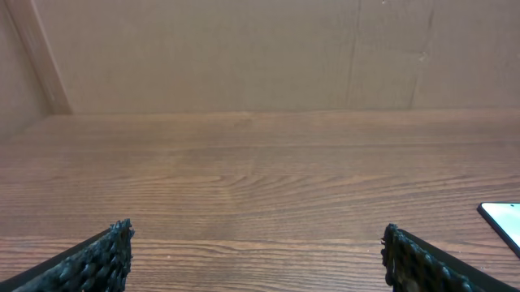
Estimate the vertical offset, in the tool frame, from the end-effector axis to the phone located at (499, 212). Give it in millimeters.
down: 134
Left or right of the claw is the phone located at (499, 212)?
right
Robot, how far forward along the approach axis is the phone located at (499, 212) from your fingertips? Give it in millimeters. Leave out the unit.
174
